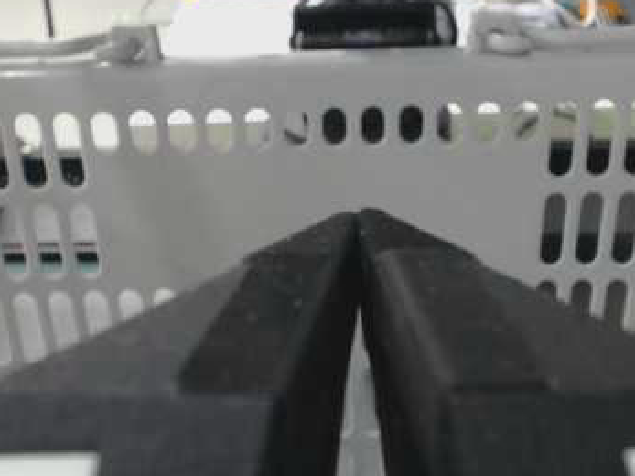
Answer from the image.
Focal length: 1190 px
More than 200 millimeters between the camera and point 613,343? No.
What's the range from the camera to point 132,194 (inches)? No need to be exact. 18 inches.
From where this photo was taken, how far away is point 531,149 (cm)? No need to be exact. 46 centimeters.
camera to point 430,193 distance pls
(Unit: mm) 469 millimeters.
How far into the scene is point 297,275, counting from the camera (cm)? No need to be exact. 12 centimeters.
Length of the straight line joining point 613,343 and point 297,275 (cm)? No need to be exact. 4 centimeters.
